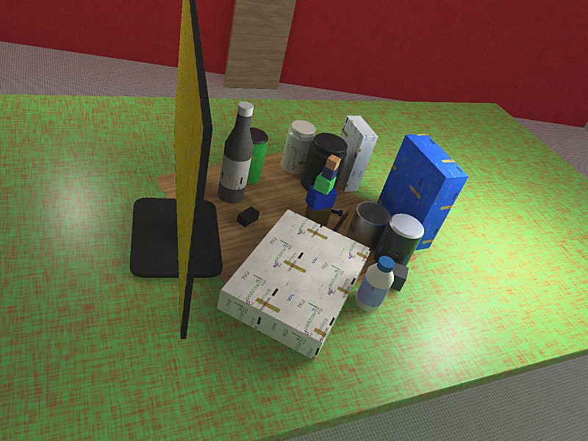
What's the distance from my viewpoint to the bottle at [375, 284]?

Looks like 36 inches.

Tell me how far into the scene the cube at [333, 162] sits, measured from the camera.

It's roughly 40 inches from the lens.

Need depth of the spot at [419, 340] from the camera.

Roughly 36 inches from the viewpoint.

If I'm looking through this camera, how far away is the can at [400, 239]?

Its depth is about 39 inches.

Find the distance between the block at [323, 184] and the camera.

Looks like 41 inches.

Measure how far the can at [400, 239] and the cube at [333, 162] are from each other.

Just about 8 inches.

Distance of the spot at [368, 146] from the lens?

I'd say 45 inches.

